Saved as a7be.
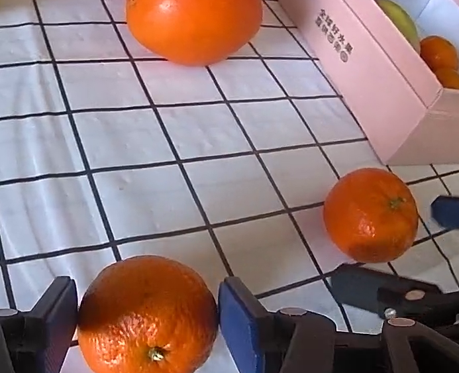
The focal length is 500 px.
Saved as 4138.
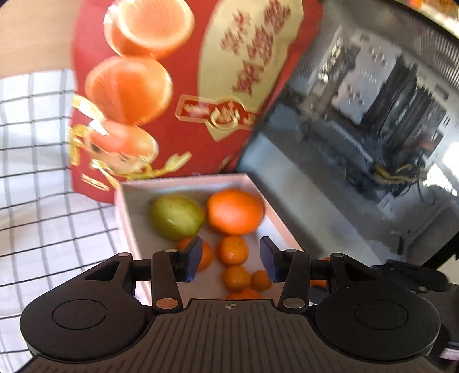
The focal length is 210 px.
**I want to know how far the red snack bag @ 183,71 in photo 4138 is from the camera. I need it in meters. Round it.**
Approximately 0.18 meters.

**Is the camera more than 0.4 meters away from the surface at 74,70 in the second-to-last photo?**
No.

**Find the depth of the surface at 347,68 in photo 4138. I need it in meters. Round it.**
Approximately 0.22 meters.

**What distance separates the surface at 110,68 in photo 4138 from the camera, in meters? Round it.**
Approximately 0.15 meters.

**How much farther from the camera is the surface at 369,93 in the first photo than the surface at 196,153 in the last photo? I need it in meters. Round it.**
0.06 meters.

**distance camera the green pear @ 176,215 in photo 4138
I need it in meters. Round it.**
Approximately 0.24 meters.

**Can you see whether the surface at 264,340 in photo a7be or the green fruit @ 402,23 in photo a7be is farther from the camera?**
The green fruit @ 402,23 in photo a7be.

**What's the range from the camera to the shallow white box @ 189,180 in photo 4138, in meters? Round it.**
Approximately 0.27 meters.

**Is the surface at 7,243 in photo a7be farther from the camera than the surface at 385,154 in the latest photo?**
No.

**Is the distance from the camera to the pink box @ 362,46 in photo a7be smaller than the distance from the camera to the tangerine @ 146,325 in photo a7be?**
No.

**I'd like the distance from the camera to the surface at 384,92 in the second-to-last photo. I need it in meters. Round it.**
Approximately 0.31 meters.

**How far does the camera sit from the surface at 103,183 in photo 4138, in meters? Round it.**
Approximately 0.24 meters.

